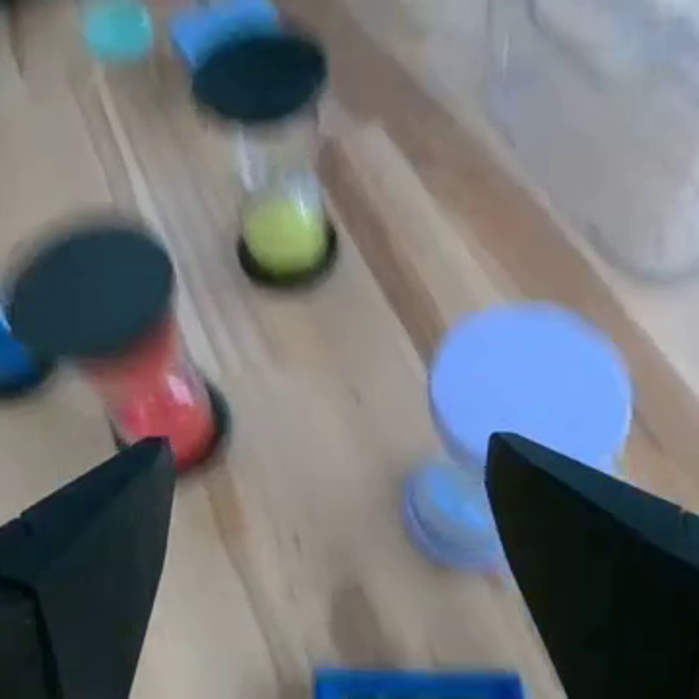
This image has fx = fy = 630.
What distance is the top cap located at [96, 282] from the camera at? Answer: 169 mm.
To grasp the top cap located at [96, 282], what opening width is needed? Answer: 44 mm.
